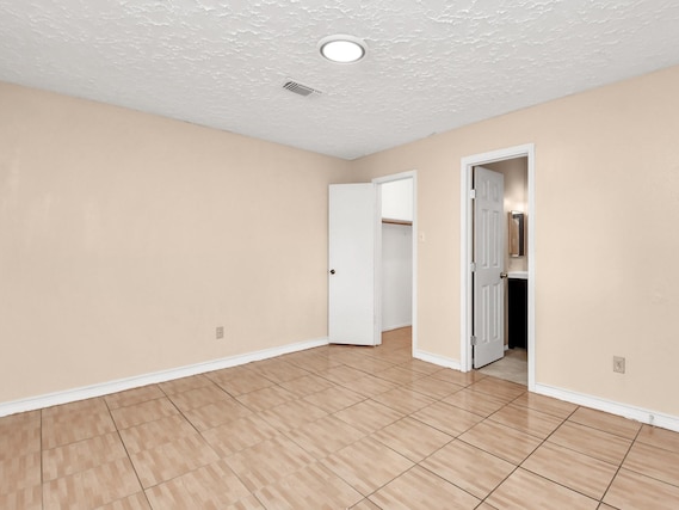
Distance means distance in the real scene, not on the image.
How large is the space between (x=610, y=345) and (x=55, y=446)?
395 cm

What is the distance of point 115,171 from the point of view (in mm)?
3123

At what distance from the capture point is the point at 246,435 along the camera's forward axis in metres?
2.36

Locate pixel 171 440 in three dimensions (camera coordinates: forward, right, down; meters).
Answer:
(2.32, -1.11, 1.23)

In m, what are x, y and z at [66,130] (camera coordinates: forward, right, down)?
(2.92, -2.23, -1.02)

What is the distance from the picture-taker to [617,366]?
249 cm

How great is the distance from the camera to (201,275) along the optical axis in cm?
360

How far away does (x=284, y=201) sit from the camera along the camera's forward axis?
4.23m

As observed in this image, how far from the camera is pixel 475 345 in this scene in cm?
353

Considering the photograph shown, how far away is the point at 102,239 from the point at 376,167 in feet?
10.1

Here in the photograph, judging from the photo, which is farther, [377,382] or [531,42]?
[377,382]

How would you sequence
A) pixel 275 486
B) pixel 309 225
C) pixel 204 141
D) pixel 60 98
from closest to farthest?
pixel 275 486
pixel 60 98
pixel 204 141
pixel 309 225

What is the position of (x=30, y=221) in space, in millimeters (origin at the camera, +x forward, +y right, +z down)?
(2792, -2402, -260)

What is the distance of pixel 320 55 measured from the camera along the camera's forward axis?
2242mm

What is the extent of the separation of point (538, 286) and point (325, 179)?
2.89m

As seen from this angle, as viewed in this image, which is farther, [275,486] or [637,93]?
[637,93]

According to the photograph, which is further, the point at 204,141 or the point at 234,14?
the point at 204,141

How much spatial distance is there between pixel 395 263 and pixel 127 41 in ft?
13.9

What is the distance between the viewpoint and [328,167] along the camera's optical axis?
4.66 m

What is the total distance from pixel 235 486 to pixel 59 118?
10.1 ft

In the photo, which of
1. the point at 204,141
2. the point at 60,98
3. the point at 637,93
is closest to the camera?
the point at 637,93

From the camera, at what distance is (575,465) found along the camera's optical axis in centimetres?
192

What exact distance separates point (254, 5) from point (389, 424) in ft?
8.94
